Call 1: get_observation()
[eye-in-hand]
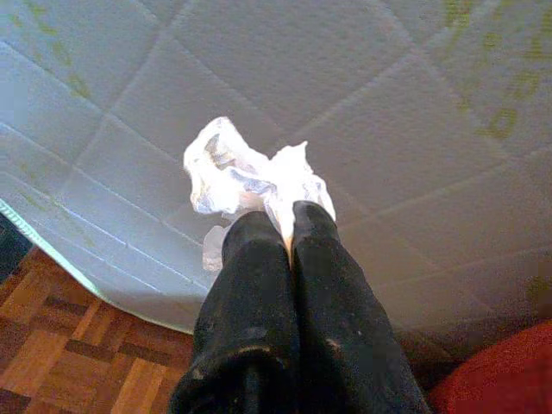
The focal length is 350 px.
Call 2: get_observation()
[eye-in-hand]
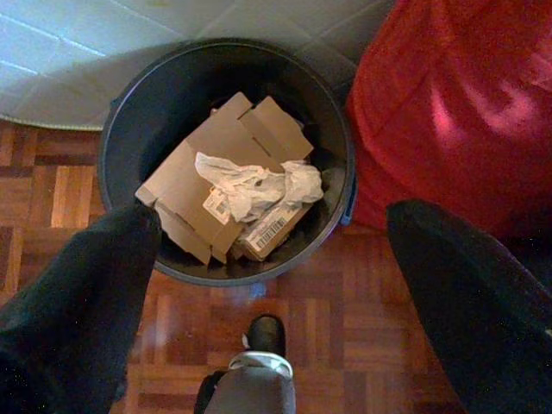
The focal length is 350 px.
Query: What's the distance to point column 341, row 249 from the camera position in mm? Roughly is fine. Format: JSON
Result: {"result_mm": 668}
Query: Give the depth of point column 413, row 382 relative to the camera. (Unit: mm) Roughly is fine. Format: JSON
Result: {"result_mm": 639}
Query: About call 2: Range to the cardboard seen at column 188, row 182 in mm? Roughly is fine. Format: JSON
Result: {"result_mm": 534}
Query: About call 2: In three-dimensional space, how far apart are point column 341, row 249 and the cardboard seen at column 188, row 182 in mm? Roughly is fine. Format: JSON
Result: {"result_mm": 316}
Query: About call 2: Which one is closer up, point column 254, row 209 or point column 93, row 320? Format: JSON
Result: {"result": "point column 93, row 320"}
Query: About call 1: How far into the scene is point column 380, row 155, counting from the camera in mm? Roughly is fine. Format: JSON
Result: {"result_mm": 229}
